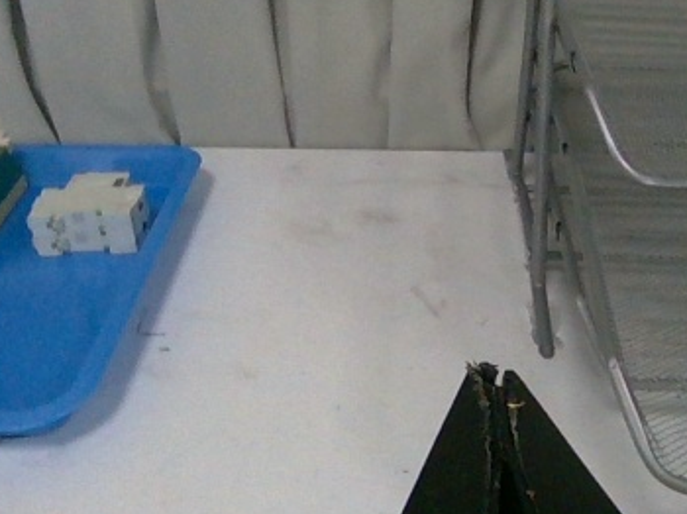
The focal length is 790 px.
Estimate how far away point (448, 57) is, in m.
0.660
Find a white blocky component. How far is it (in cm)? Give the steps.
Pixel: (99, 212)
Endpoints: (27, 216), (145, 211)
Size in pixels = √((145 - 27)² + (216 - 211)²) = 118 px
Actual size ≈ 8.4 cm
Distance from the camera = focal length · actual size / size in pixels = 790 · 8.4 / 118 = 56.2 cm
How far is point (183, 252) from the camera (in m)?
0.587
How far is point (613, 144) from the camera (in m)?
0.377
